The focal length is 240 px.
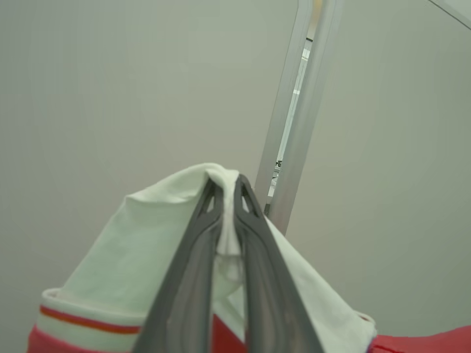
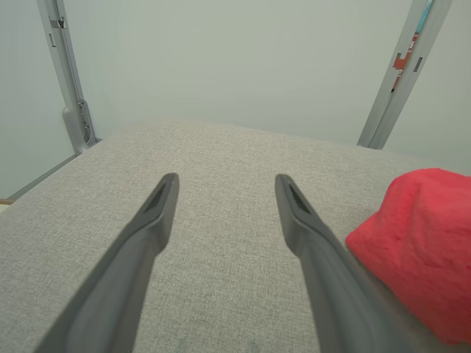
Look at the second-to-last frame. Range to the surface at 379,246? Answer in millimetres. 546 millimeters.
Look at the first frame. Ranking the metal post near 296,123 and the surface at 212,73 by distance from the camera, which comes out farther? The metal post near 296,123.
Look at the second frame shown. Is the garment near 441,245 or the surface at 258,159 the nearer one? The garment near 441,245.
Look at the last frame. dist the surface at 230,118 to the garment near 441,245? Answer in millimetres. 674 millimeters.
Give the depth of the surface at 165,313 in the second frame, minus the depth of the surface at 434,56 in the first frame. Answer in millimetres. -368 millimeters.
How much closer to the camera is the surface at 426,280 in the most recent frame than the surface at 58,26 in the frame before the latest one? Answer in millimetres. 149 millimeters.
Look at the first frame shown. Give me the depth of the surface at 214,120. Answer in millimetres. 410 millimeters.
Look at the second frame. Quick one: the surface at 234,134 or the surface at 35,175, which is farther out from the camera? The surface at 35,175.
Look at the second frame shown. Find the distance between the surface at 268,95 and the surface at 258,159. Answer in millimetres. 424 millimeters.
